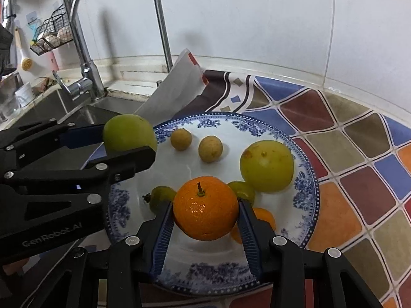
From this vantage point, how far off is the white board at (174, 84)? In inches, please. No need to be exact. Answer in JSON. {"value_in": 11}
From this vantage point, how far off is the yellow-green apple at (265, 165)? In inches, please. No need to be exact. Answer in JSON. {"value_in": 6}
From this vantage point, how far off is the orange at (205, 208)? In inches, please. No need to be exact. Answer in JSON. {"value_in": 4}
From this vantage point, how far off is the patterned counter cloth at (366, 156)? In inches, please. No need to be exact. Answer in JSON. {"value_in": 8}
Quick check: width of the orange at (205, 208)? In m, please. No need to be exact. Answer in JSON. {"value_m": 0.04}
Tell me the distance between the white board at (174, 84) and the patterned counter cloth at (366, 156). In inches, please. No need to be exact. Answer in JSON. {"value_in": 12}
